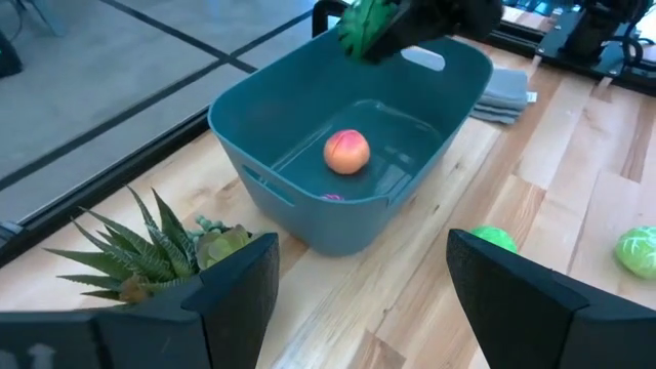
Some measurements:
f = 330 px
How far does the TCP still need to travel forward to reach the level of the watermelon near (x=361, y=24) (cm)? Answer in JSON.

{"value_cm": 24}

